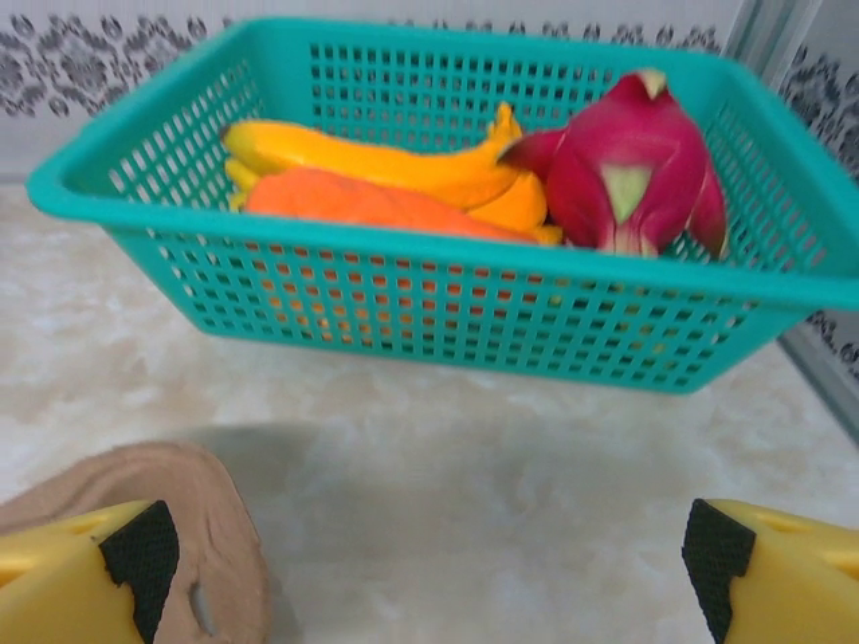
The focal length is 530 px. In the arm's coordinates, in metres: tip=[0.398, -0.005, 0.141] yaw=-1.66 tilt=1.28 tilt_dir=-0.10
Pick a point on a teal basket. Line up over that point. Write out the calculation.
Teal basket: pixel (663, 322)
Spot straight below the gripper: below the picture
Offset right in the picture ≈ 0.100 m
Offset up in the picture ≈ 0.119 m
Picture right, in the arm's axes = (cos(yaw), sin(yaw)) = (cos(-1.66), sin(-1.66)) = (-0.089, -0.996)
Picture up, in the arm's axes = (-sin(yaw), cos(yaw)) = (0.996, -0.089)
Move = offset right × picture right + offset up × picture up = 0.100 × (-0.089, -0.996) + 0.119 × (0.996, -0.089) = (0.110, -0.110) m
Target = tip + move = (0.398, -0.005) + (0.110, -0.110) = (0.508, -0.115) m
Length of the move = √(0.110² + (-0.110)²) = 0.156 m
Lined up before moving (within 0.02 m)? 0.156 ≥ 0.02, so no
